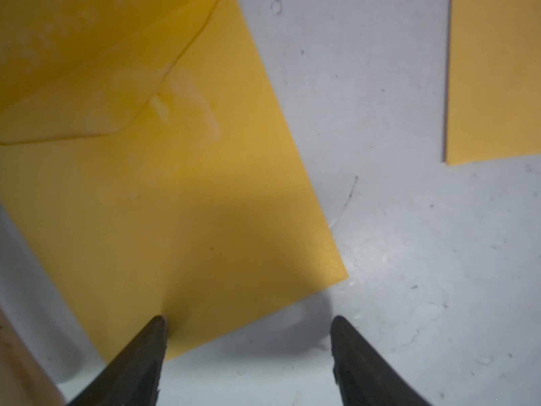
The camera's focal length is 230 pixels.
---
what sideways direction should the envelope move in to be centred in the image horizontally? Right
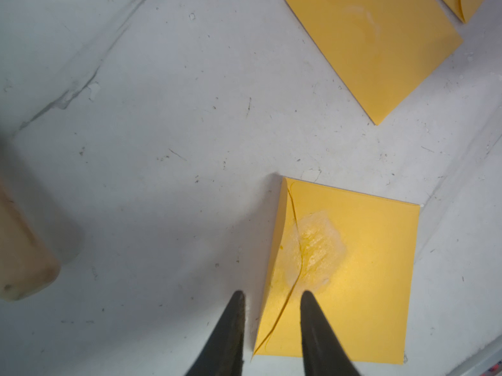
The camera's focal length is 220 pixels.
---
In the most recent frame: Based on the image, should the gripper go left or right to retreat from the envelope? Left
